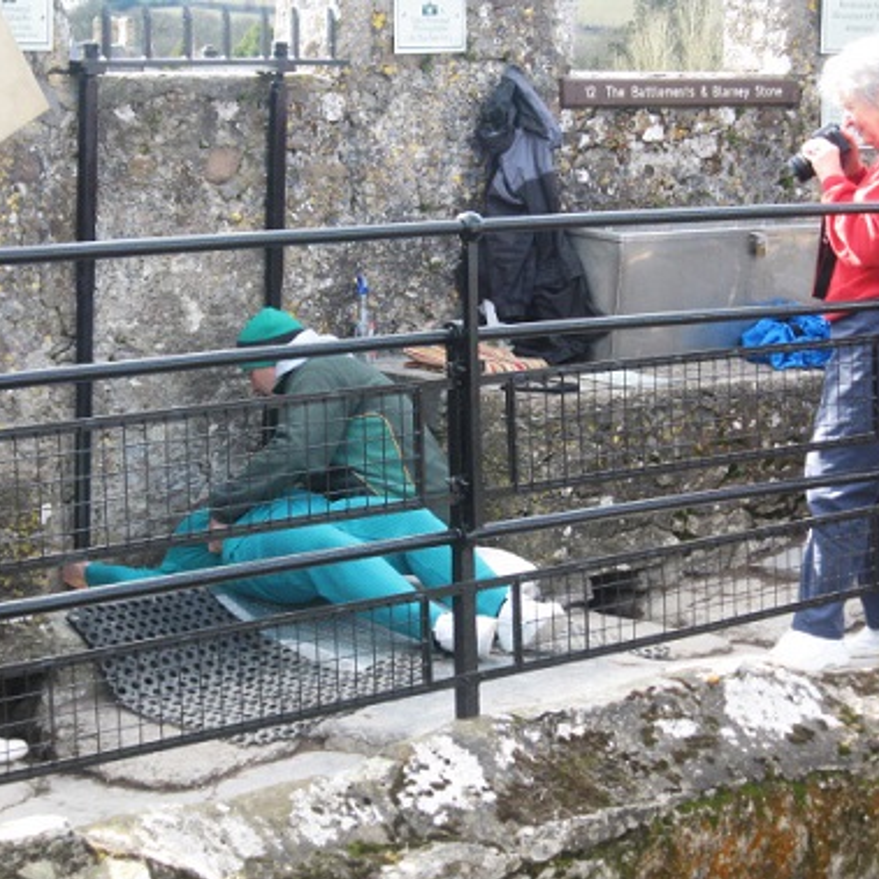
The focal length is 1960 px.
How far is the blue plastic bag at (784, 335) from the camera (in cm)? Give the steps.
Opposite edges: (739, 342), (829, 338)
Real size ≈ 33.5 cm
Size in pixels = √((829 − 739)² + (342 − 338)²) = 90 px
Distance from the camera = focal length × real size / size in pixels = 1960 × 33.5 / 90 = 729.6 cm
